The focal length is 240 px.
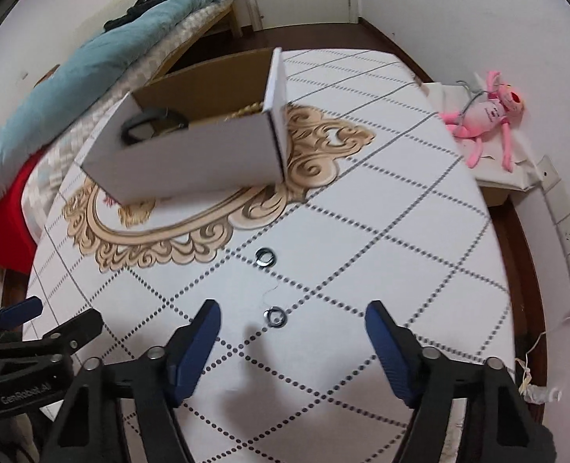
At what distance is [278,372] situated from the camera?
130mm

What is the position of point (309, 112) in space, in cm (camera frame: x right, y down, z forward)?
(2.4, -12.3, 23.0)

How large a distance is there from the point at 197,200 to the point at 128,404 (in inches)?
7.26

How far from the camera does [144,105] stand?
22.2 centimetres

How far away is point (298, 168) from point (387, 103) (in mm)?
140

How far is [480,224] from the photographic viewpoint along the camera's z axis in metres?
0.150

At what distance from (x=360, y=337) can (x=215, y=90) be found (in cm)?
26.1

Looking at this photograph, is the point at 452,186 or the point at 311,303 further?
the point at 452,186

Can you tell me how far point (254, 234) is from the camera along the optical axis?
0.574 feet

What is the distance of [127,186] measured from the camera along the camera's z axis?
0.184 m

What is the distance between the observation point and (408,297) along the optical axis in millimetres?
138

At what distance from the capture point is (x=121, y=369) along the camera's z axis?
0.200 ft

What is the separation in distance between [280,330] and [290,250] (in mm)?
54

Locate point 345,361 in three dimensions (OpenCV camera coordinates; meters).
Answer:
(0.036, 0.078, 0.127)

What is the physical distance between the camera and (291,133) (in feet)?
0.716

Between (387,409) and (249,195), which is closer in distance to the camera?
(387,409)

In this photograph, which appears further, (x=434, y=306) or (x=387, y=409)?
(x=434, y=306)
